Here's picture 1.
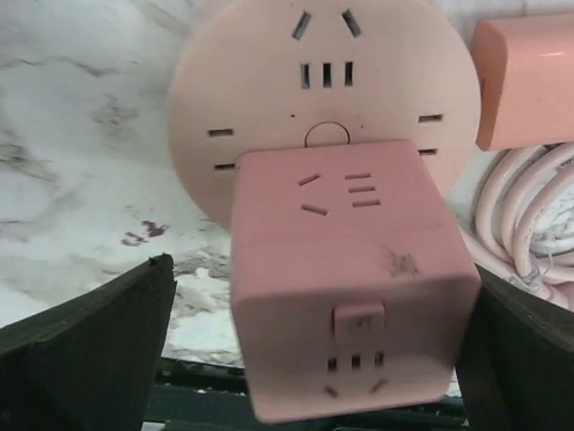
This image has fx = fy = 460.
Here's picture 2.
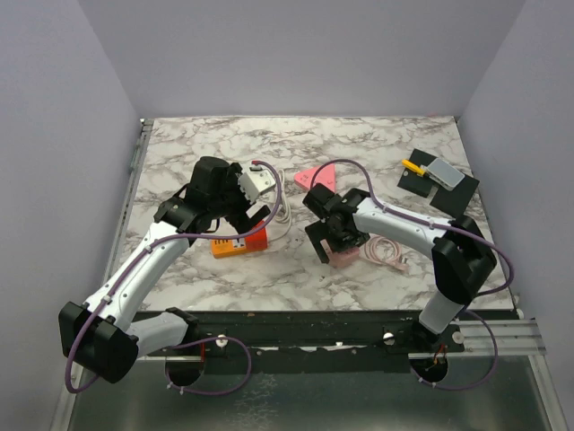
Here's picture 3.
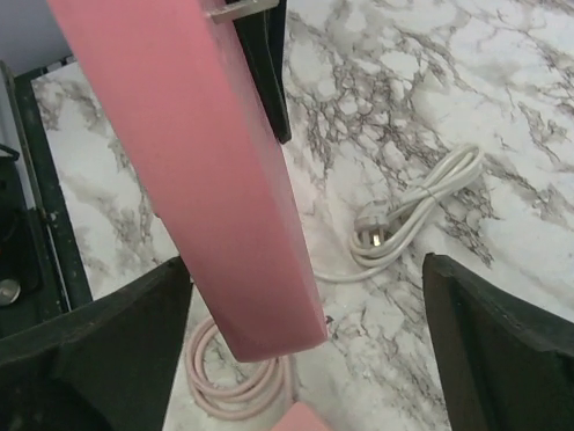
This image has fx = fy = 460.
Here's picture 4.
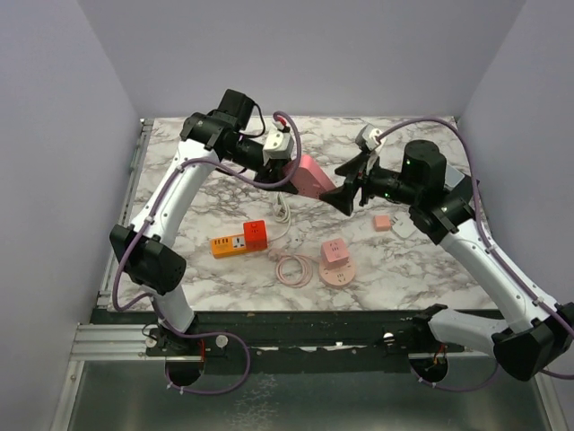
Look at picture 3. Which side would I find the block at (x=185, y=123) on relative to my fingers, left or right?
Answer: left
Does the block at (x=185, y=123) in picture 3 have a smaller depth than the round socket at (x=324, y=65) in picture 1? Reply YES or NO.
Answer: YES.
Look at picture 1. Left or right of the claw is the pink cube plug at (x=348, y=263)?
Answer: right
